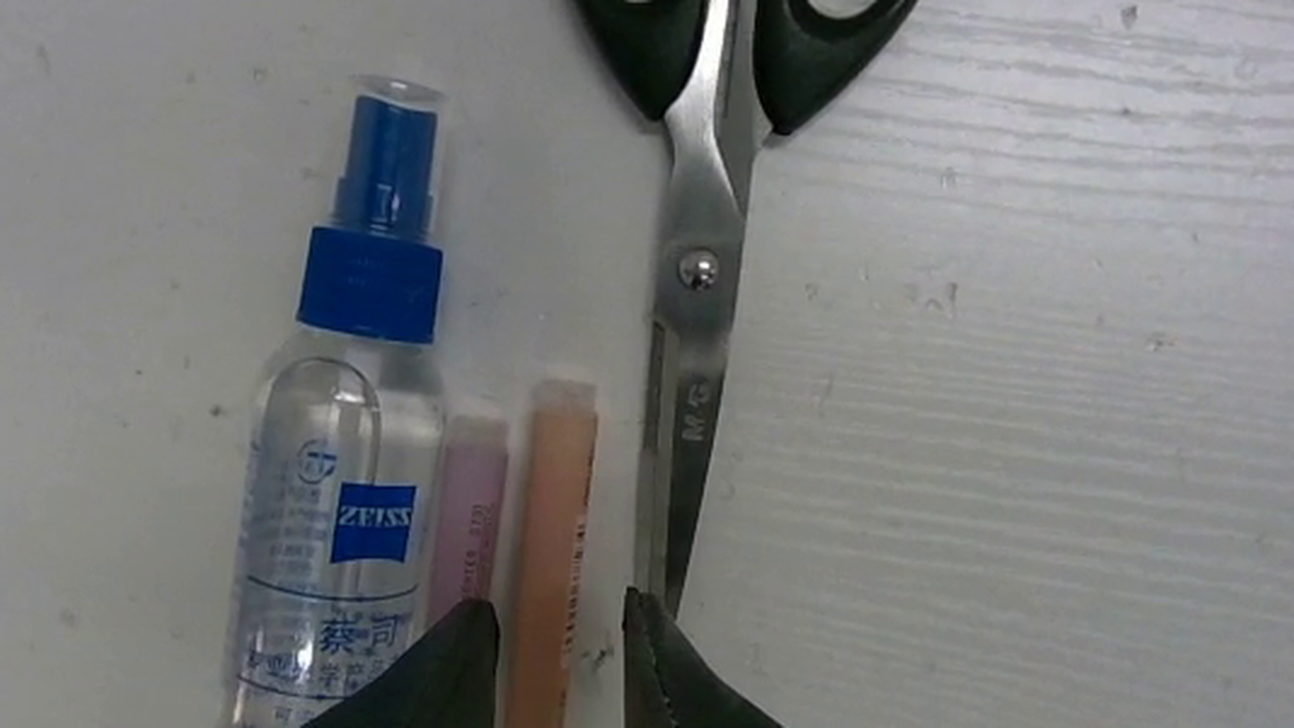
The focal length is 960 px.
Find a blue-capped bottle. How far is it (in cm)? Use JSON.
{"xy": [349, 431], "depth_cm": 15.5}
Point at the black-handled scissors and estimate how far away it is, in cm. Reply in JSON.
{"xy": [666, 44], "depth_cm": 15.7}
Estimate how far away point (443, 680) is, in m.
0.107
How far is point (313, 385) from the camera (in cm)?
15.6
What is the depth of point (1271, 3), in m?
0.149
